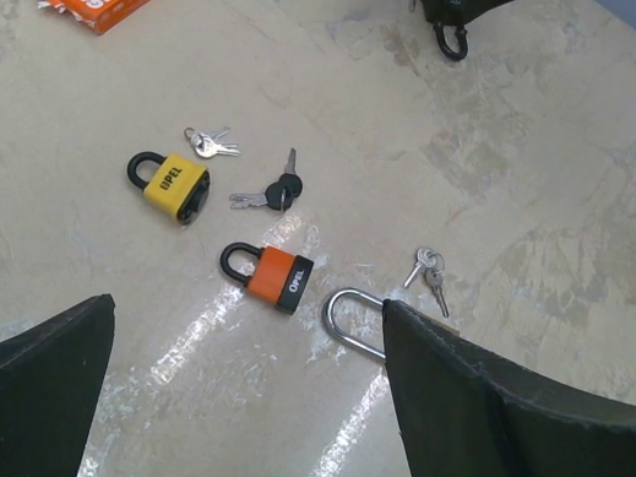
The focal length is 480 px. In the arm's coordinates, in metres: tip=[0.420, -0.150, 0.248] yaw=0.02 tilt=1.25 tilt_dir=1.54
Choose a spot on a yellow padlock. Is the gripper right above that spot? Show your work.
Yellow padlock: pixel (179, 188)
Where the gripper would land: (209, 385)
Offset right in the picture ≈ -0.033 m
Offset up in the picture ≈ 0.146 m
Picture right, in the arm's axes = (cos(yaw), sin(yaw)) = (cos(0.02), sin(0.02)) = (1.000, 0.020)
Picture up, in the arm's axes = (-sin(yaw), cos(yaw)) = (-0.020, 1.000)
Move = offset right × picture right + offset up × picture up = -0.033 × (1.000, 0.020) + 0.146 × (-0.020, 1.000) = (-0.036, 0.145) m
New position = tip + move = (0.420, -0.150) + (-0.036, 0.145) = (0.384, -0.005) m
Distance to move = √((-0.036)² + 0.145²) = 0.149 m
Lined up (within 0.02 m)? 0.149 ≥ 0.02, so no
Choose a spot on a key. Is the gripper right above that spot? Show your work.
Key: pixel (280, 198)
Where the gripper would land: (209, 385)
Offset right in the picture ≈ 0.051 m
Offset up in the picture ≈ 0.152 m
Picture right, in the arm's axes = (cos(yaw), sin(yaw)) = (cos(0.02), sin(0.02)) = (1.000, 0.020)
Picture up, in the arm's axes = (-sin(yaw), cos(yaw)) = (-0.020, 1.000)
Move = offset right × picture right + offset up × picture up = 0.051 × (1.000, 0.020) + 0.152 × (-0.020, 1.000) = (0.048, 0.153) m
New position = tip + move = (0.420, -0.150) + (0.048, 0.153) = (0.468, 0.003) m
Distance to move = √(0.048² + 0.153²) = 0.160 m
Lined up (within 0.02 m)? 0.160 ≥ 0.02, so no
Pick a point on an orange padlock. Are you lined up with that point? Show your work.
Orange padlock: pixel (280, 277)
Where the gripper would land: (209, 385)
Offset right in the picture ≈ 0.050 m
Offset up in the picture ≈ 0.079 m
Picture right, in the arm's axes = (cos(yaw), sin(yaw)) = (cos(0.02), sin(0.02)) = (1.000, 0.020)
Picture up, in the arm's axes = (-sin(yaw), cos(yaw)) = (-0.020, 1.000)
Move = offset right × picture right + offset up × picture up = 0.050 × (1.000, 0.020) + 0.079 × (-0.020, 1.000) = (0.048, 0.080) m
New position = tip + move = (0.420, -0.150) + (0.048, 0.080) = (0.468, -0.070) m
Distance to move = √(0.048² + 0.080²) = 0.093 m
Lined up (within 0.02 m)? 0.093 ≥ 0.02, so no
